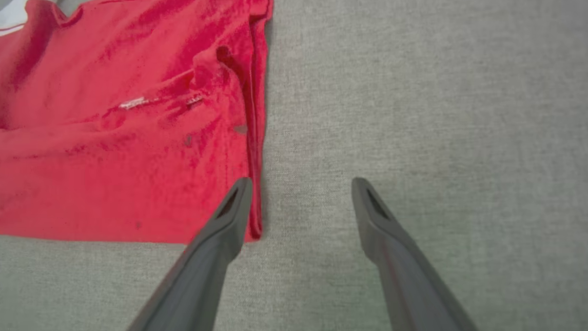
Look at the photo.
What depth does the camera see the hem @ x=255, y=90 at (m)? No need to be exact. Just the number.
0.16
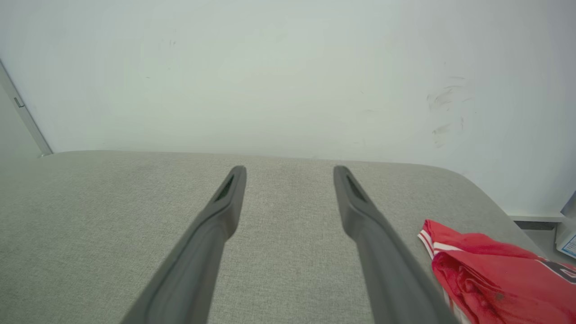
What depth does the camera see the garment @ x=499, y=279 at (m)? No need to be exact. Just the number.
0.21
